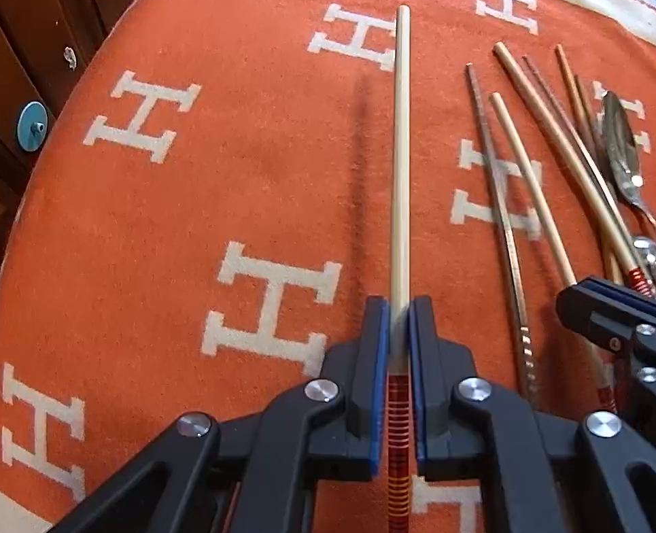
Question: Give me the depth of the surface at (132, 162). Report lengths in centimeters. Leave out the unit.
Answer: 16.9

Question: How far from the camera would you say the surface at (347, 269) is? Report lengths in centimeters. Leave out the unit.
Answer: 16.6

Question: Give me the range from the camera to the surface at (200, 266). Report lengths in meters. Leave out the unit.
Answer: 0.161

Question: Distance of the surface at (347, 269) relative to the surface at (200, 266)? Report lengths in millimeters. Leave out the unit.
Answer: 59

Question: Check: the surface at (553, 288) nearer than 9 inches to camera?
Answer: yes

